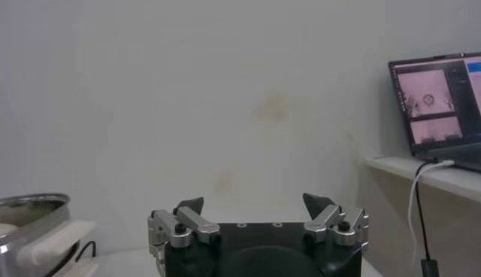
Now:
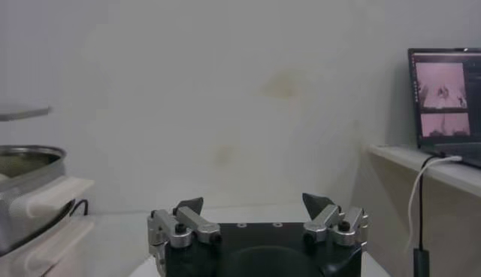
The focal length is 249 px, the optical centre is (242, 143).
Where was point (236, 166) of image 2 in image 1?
[236, 193]
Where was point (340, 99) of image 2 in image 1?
[330, 117]
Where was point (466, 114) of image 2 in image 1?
[455, 118]
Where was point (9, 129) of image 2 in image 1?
[18, 180]
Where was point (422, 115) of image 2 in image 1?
[412, 123]
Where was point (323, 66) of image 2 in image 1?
[309, 88]
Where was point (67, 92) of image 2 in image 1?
[70, 138]
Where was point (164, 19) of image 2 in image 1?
[155, 62]
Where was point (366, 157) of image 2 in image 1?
[364, 170]
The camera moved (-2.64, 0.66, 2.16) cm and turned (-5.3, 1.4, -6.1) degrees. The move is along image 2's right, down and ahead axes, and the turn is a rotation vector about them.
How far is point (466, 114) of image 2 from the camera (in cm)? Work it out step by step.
Same point in image 1: (455, 118)
Lens distortion: small
Corrected for the turn = (455, 118) rotated by (5.3, -1.4, 6.1) degrees = (449, 118)
Shift in x = 449 - 466 = -17 px
Pixels from centre = 449 - 242 = 207 px
Depth = (focal length * move right - pixels from centre * move ahead) / shift = (249 * (-2.64) - 207 * 2.16) / (-17) = (-657.36 - 447.12) / (-17) = -1104.48 / (-17) = 65.0 cm
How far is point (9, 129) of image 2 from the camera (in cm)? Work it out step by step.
Same point in image 1: (18, 180)
Lens distortion: small
Corrected for the turn = (18, 180) rotated by (5.3, -1.4, 6.1) degrees = (6, 133)
Shift in y = 133 - 129 = 4 px, too small to triangulate
Depth ≈ 57.4 cm
